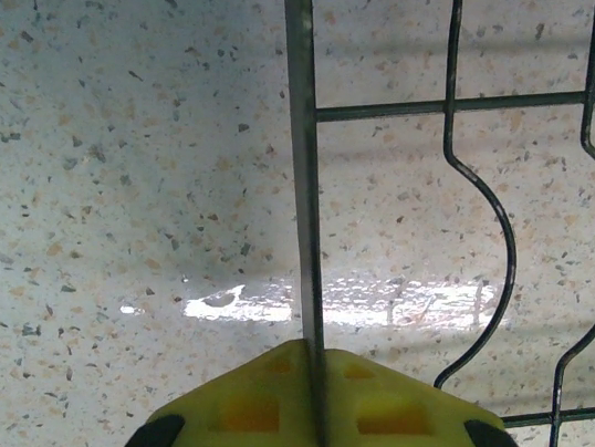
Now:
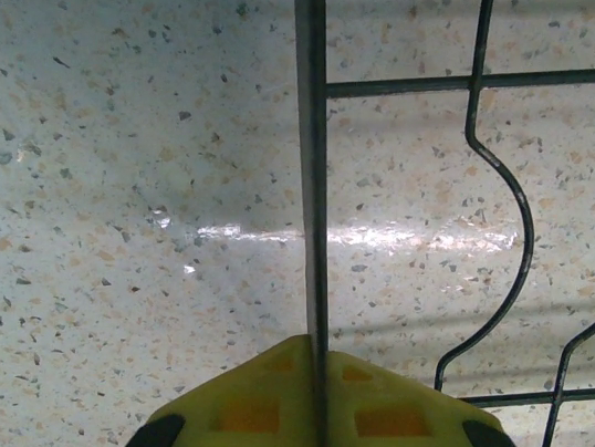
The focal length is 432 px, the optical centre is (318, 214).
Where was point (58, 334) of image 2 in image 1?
[94, 347]
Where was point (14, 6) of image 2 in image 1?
[101, 25]
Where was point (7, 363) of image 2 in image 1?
[38, 378]
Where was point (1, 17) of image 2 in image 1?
[88, 34]
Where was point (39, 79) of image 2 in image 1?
[113, 90]
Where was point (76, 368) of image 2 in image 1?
[108, 385]
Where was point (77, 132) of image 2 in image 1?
[142, 140]
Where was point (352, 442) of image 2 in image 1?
on the gripper
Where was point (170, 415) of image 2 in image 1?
on the gripper
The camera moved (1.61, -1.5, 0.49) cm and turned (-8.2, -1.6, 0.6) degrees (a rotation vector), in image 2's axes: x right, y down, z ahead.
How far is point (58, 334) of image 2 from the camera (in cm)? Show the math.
Match in image 1: (94, 347)
Lens distortion: small
Corrected for the turn = (94, 347) rotated by (8.2, 1.6, -0.6) degrees = (117, 283)
Shift in x = 117 - 58 = 59 px
Pixels from centre = 117 - 318 = -201 px
Depth = (focal length * move right - pixels from centre * move ahead) / shift = (432 * 1.61 - (-201) * 0.49) / 59 = (695.52 - (-98.49)) / 59 = 794.01 / 59 = 13.5 cm
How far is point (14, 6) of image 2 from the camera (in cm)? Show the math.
Match in image 1: (101, 25)
Lens distortion: small
Corrected for the turn = (101, 25) rotated by (8.2, 1.6, -0.6) degrees = (98, -48)
Shift in x = 98 - 14 = 84 px
Pixels from centre = 98 - 318 = -220 px
Depth = (focal length * move right - pixels from centre * move ahead) / shift = (432 * 1.61 - (-220) * 0.49) / 84 = (695.52 - (-107.8)) / 84 = 803.32 / 84 = 9.6 cm
